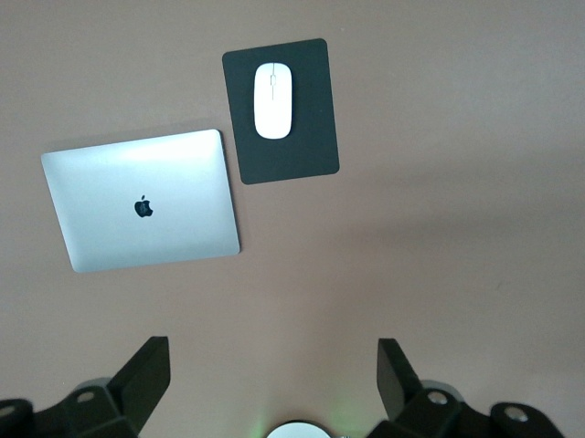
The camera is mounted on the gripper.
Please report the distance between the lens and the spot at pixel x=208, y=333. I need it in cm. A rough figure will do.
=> Estimated at 66 centimetres.
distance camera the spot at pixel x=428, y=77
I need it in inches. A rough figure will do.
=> It's 22 inches away.
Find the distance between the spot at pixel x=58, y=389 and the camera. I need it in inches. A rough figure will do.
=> I'd say 27 inches.
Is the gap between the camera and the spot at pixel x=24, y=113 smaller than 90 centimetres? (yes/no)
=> yes
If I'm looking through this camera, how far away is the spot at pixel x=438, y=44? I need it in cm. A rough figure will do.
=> Approximately 54 centimetres.
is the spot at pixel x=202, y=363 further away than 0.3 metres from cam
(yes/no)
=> yes
